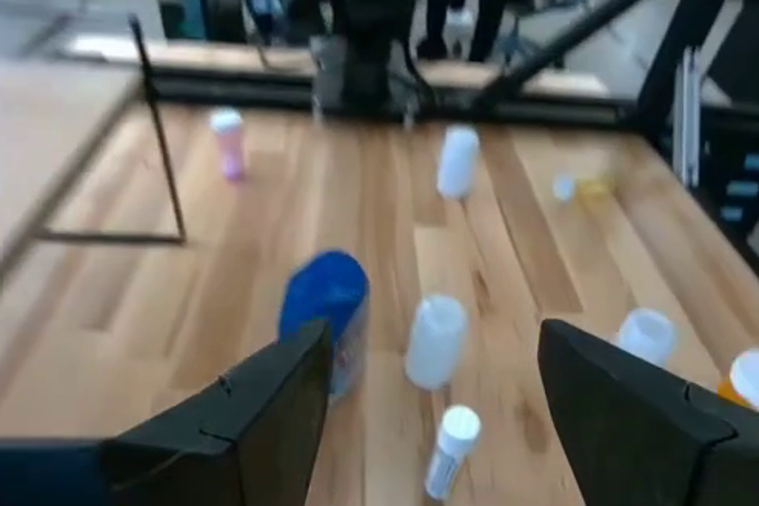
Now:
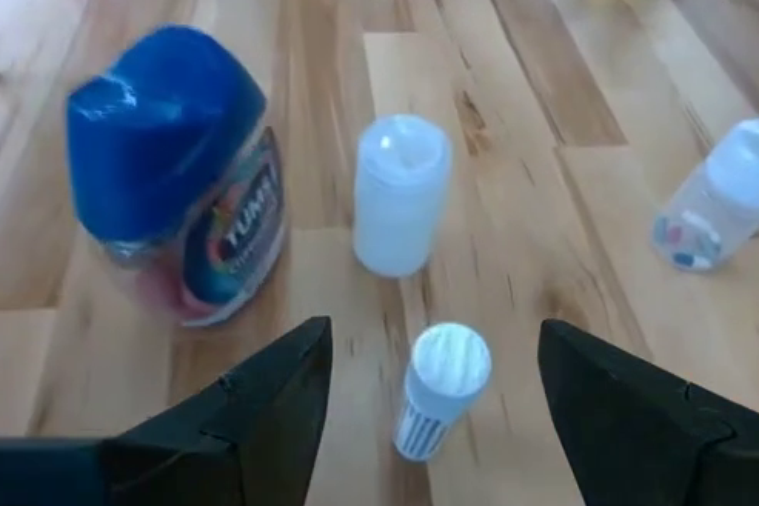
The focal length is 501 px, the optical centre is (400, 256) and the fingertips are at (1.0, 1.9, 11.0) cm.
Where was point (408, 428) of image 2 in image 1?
[434, 472]
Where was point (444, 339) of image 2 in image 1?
[460, 415]
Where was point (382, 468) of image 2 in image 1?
out of view
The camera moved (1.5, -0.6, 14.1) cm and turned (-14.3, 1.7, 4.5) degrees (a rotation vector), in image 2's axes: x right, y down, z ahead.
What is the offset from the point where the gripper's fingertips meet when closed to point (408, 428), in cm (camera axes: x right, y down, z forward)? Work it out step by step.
Match in image 1: (434, 472)
Lens distortion: small
Without the rotation = (434, 472) rotated by (14.3, -1.7, -4.5) degrees = (428, 333)
Parallax in y = 333 - 428 = -95 px
Pixels from centre = 333 - 256 = 77 px
Depth = (focal length * move down - pixels from centre * move ahead) / parallax = (501 * (-0.6) - 77 * 14.1) / (-95) = (-300.6 - 1085.7) / (-95) = -1386.3 / (-95) = 14.6 cm
Right of the camera = (x - centre x) * depth / focal length = (408 - 400) * 14.6 / 501 = 0.2 cm
Down from the camera = (y - centre y) * depth / focal length = (428 - 256) * 14.6 / 501 = 5.0 cm
Offset = (right, down, depth) - fingertips = (0.2, 5.0, 14.6) - (1.0, 1.9, 11.0) = (-0.8, 3.1, 3.6) cm
Between the fingers? no
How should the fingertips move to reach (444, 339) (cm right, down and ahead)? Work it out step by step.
Match in image 1: (460, 415)
Lens distortion: small
Without the rotation = (460, 415) rotated by (14.3, -1.7, -4.5) degrees = (450, 280)
Parallax in y = 280 - 339 = -59 px
Pixels from centre = 280 - 256 = 24 px
Depth = (focal length * move down - pixels from centre * move ahead) / parallax = (501 * (-0.6) - 24 * 14.1) / (-59) = (-300.6 - 338.4) / (-59) = -639 / (-59) = 10.8 cm
Right of the camera = (x - centre x) * depth / focal length = (444 - 400) * 10.8 / 501 = 0.9 cm
Down from the camera = (y - centre y) * depth / focal length = (339 - 256) * 10.8 / 501 = 1.8 cm
Offset = (right, down, depth) - fingertips = (0.9, 1.8, 10.8) - (1.0, 1.9, 11.0) = (-0.1, -0.1, -0.2) cm
Between the fingers? yes
